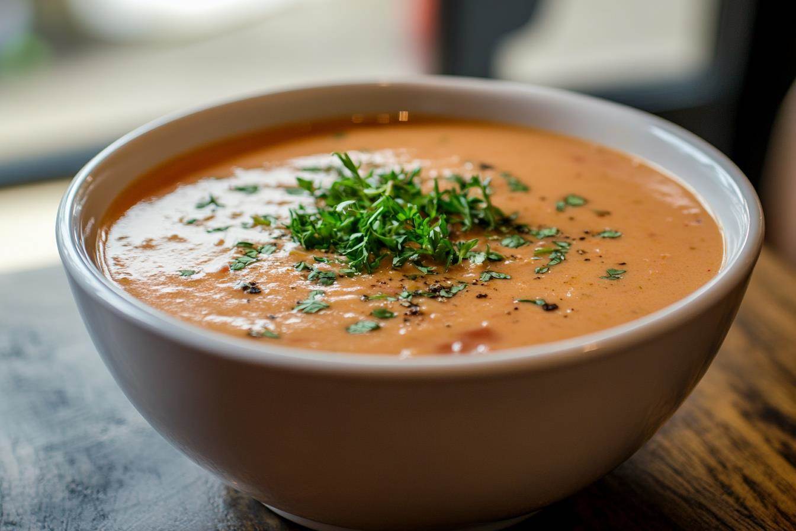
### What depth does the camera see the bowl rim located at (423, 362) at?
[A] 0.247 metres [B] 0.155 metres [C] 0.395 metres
A

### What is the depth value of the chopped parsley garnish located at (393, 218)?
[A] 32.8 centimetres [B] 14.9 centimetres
A

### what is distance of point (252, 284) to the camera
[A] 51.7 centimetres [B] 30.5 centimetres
B

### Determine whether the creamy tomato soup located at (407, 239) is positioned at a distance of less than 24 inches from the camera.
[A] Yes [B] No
A

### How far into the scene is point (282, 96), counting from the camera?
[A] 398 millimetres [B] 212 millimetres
A

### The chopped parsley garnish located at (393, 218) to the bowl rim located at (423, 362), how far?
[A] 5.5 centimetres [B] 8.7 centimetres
B

